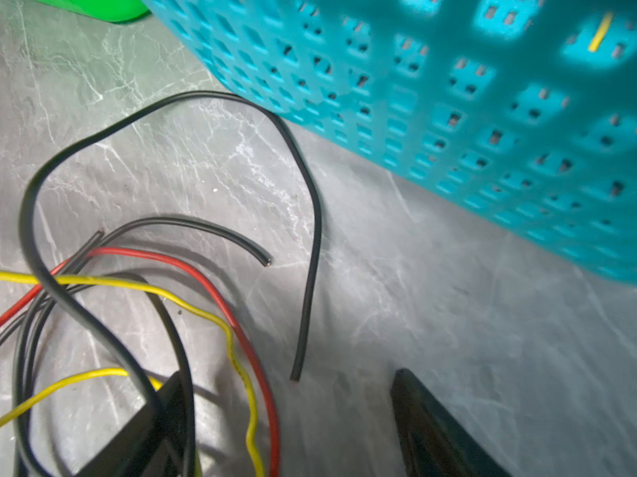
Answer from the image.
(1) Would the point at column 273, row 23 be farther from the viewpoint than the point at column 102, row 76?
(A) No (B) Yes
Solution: A
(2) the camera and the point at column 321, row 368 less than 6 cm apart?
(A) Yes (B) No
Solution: B
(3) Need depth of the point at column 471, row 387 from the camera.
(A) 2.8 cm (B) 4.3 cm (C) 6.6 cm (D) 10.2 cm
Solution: D
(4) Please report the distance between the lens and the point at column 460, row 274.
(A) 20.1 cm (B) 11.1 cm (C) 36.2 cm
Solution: B
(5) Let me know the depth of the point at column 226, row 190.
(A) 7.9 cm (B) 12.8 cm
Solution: B
